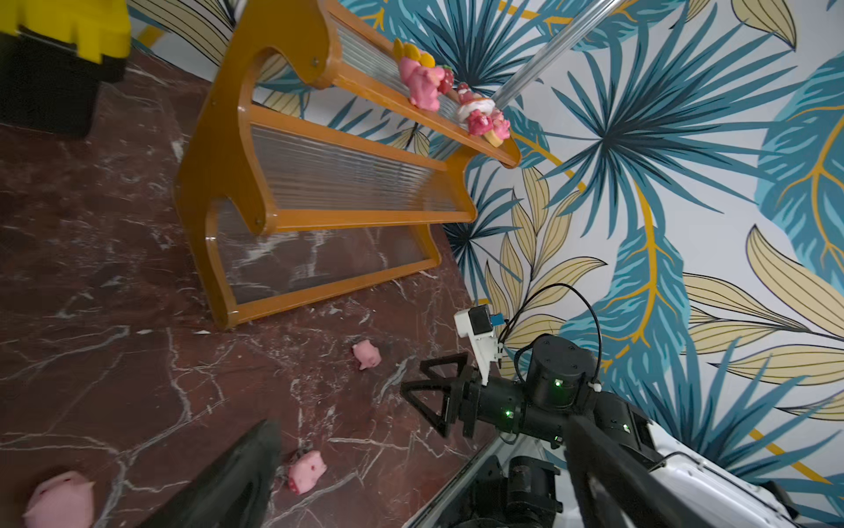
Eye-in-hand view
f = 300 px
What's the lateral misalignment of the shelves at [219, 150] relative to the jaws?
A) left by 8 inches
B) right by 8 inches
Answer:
A)
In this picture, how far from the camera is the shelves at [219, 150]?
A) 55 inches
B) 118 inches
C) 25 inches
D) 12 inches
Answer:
D)
